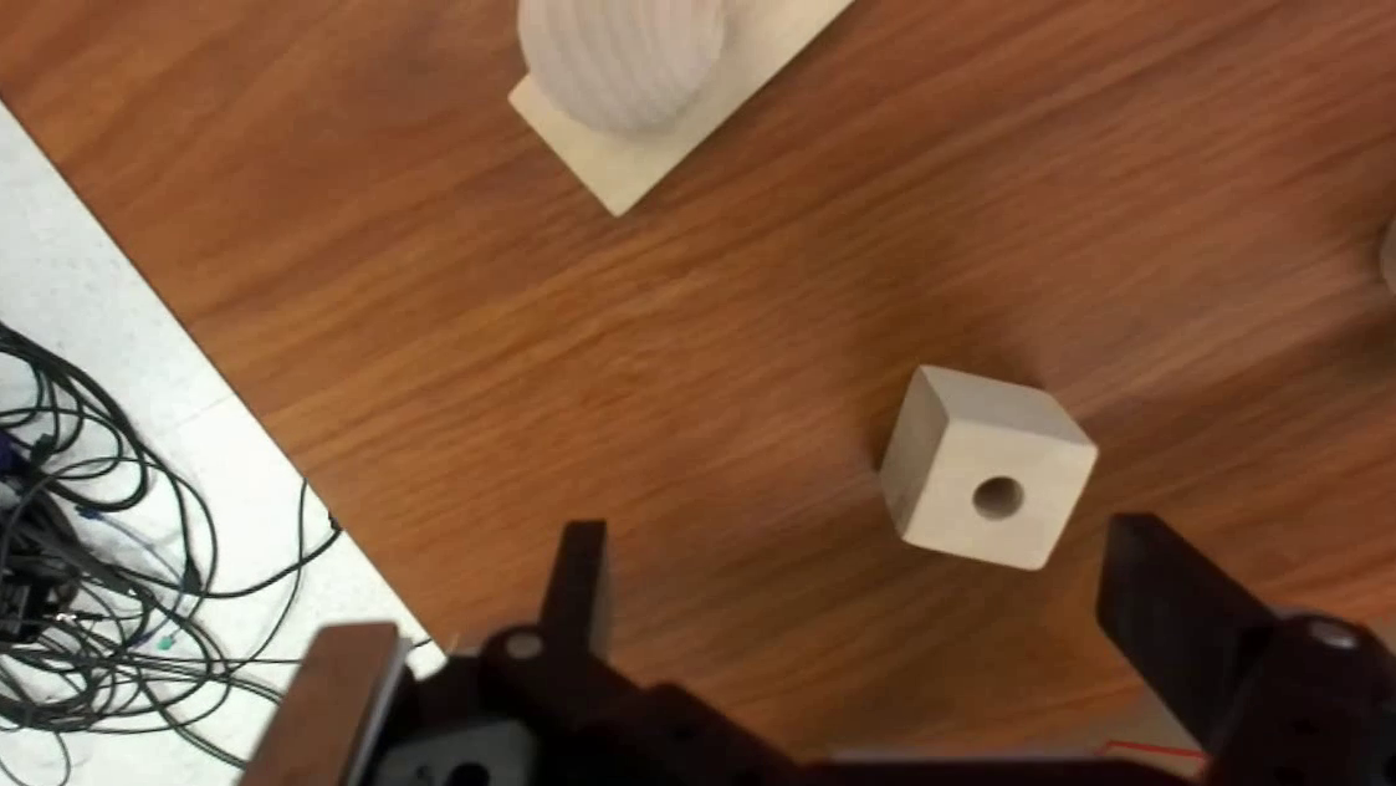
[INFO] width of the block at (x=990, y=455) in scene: 4 centimeters.
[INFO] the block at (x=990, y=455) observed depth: 18 centimeters.
